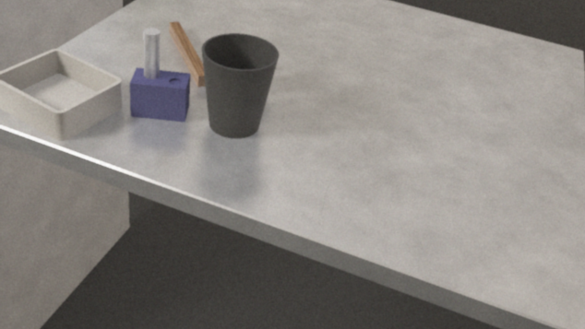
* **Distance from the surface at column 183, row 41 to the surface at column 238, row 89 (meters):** 0.243
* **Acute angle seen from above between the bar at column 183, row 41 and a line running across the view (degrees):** 67
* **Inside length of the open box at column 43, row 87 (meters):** 0.110
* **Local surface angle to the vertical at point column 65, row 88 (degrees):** 90
